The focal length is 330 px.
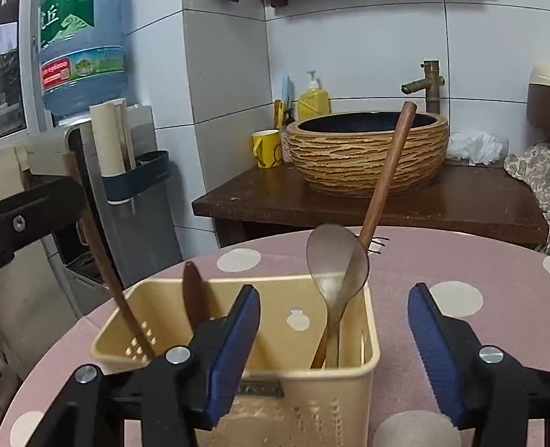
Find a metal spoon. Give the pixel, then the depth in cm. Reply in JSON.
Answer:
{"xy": [337, 268], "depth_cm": 16.5}

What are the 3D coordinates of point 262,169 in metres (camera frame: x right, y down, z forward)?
(-0.039, -0.163, 1.004)

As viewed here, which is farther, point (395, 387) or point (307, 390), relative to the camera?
point (395, 387)

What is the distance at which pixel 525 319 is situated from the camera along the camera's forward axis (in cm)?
28.4

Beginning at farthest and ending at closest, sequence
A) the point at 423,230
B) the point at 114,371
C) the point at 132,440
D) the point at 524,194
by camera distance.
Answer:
the point at 524,194 → the point at 423,230 → the point at 132,440 → the point at 114,371

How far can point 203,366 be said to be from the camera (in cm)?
8.1

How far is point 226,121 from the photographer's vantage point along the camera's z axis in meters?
0.913

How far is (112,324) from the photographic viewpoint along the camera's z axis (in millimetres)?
167

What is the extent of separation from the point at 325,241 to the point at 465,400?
0.376ft

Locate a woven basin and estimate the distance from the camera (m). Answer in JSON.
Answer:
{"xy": [368, 151], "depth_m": 0.594}

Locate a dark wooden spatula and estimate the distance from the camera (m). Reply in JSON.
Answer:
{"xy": [196, 289], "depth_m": 0.187}

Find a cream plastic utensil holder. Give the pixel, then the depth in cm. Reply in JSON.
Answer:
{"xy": [290, 403], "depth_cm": 13.3}

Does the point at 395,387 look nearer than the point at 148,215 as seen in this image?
Yes

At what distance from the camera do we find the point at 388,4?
79.0cm

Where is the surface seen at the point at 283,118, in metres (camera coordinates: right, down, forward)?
(0.020, -0.336, 1.031)

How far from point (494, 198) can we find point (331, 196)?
354 millimetres

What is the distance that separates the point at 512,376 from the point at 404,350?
0.269 m

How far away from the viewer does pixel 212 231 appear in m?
0.928

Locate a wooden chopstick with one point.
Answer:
(117,284)

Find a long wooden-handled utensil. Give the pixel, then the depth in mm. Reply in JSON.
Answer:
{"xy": [387, 176], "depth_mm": 168}

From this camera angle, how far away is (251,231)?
2.670 feet

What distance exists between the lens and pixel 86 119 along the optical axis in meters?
0.695

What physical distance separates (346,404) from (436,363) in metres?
0.065
